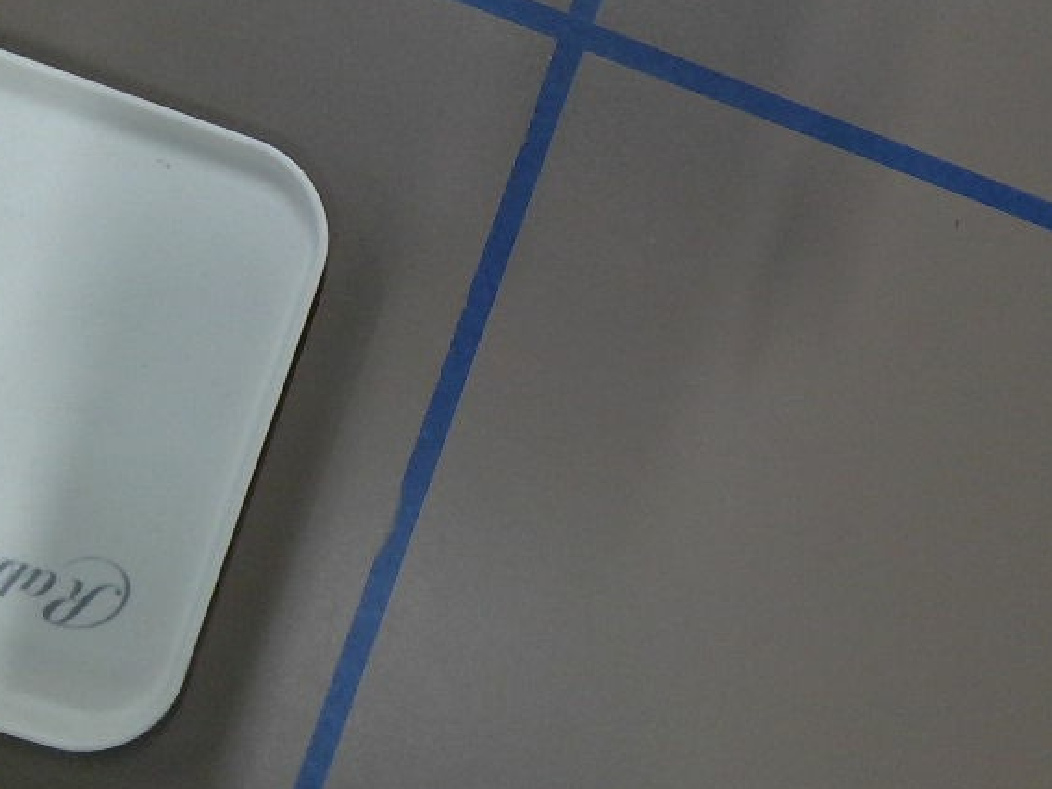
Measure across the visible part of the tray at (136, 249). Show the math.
Actual size ≈ 22.8 cm
Edges: (136, 99), (136, 736)
Apparent size = 736 − 99 = 637 px
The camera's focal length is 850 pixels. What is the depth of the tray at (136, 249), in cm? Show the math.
Distance from the camera = focal length × actual size / apparent size = 850 × 22.8 / 637 = 30.4 cm
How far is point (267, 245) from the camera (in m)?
0.308
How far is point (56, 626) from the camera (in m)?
0.307
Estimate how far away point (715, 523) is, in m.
0.331
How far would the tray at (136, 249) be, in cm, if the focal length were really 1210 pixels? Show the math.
Distance from the camera = focal length × actual size / apparent size = 1210 × 22.8 / 637 = 43.3 cm
